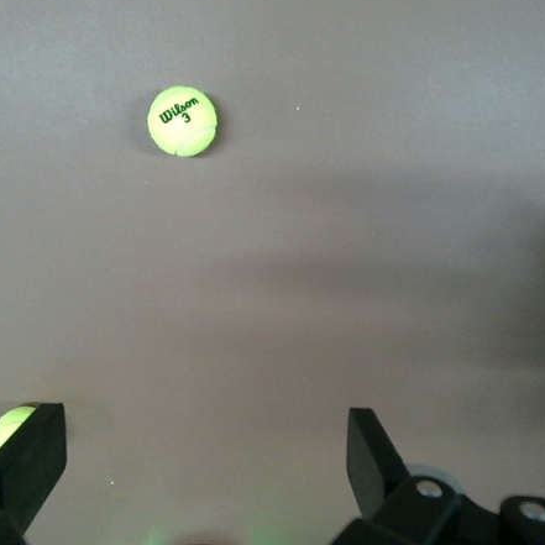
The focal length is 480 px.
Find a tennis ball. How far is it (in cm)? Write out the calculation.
Position in the image: (182, 118)
Opposite edges: (147, 121), (216, 121)
Span in the image = 216 - 147 = 69 px
Actual span ≈ 6.8 cm
Distance from the camera = focal length × actual span / span in the image = 480 × 6.8 / 69 = 47.3 cm
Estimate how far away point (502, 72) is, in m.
0.509
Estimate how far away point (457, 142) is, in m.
0.528
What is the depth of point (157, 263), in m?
0.557
